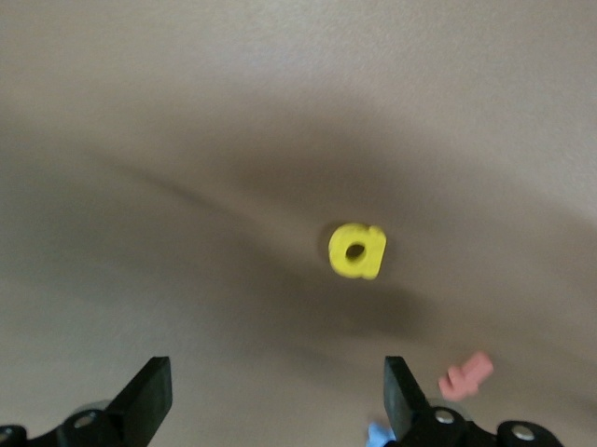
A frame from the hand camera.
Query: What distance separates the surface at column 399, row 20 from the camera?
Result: 13.6 cm
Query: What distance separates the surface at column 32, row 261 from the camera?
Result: 17.9 cm
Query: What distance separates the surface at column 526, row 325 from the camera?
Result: 19.6 cm
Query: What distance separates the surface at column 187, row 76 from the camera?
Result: 14.4 cm
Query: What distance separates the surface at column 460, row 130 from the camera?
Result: 15.3 cm
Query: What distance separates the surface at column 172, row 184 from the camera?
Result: 16.3 cm
